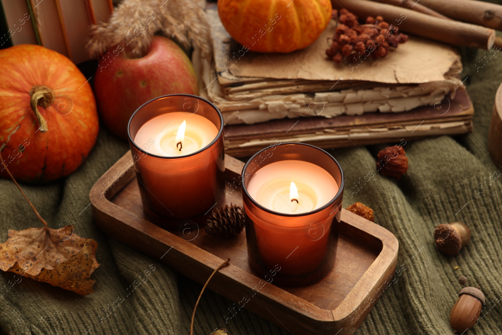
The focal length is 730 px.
Is it the case that the red apple lies farther from the camera than the amber glass candle holder at (292, 232)? Write 1 for yes and 0 for no.
1
Camera distance of the pine cone?
The camera is 48.9cm from the pine cone.
I want to know how far the old book with torn pages at (331, 95) is from the camera.
About 58.6cm.
Depth-wise, the surface at (415, 4) or the surface at (319, 176): which comes first?
The nearer one is the surface at (319, 176).
does the camera sit more than 100cm from the acorn at (451, 237)
Write 1 for yes and 0 for no.
0
is the camera less than 100cm away from the surface at (111, 61)
Write 1 for yes and 0 for no.
1
Report the depth value at the surface at (239, 253).
Roughly 49.1cm.
